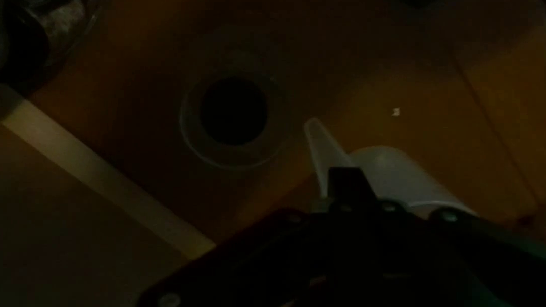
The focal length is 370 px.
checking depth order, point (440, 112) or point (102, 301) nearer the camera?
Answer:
Point (102, 301).
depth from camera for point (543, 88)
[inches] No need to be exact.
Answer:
14 in.
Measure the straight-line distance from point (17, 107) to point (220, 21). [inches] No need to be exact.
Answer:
7 in.
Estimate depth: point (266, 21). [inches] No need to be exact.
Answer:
12 in.
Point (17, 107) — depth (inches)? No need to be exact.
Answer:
12 in.
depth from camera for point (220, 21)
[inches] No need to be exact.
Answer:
12 in.
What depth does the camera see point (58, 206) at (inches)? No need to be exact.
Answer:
11 in.
